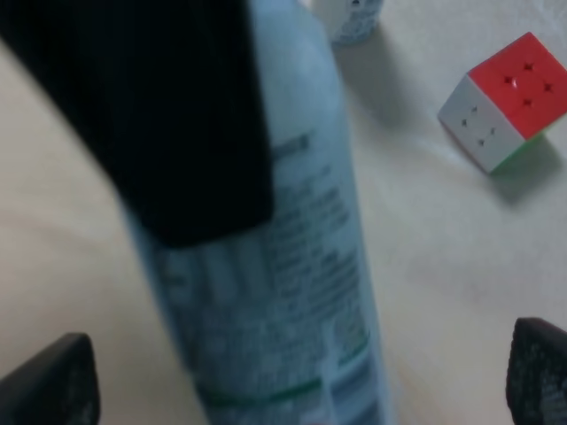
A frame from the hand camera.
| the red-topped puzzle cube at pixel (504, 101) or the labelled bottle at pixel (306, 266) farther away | The red-topped puzzle cube. |
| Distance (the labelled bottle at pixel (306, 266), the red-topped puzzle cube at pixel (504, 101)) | 28.7 cm. |
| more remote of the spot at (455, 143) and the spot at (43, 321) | The spot at (455, 143). |
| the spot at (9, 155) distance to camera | 36.9 cm. |
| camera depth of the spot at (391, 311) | 36.1 cm. |
